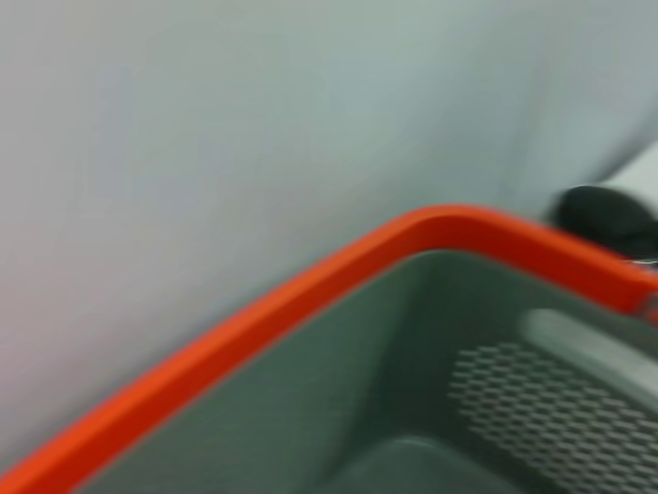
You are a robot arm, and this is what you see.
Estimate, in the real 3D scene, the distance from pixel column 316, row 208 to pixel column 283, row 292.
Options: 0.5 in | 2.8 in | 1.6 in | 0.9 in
2.8 in
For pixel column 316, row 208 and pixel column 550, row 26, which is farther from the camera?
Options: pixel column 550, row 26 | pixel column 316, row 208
pixel column 550, row 26
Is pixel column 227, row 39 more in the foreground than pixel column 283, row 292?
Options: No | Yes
Yes
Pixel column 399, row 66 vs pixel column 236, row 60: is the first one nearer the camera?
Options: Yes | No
No
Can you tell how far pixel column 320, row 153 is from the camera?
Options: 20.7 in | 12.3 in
12.3 in
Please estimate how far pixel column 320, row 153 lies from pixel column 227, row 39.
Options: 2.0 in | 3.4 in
3.4 in
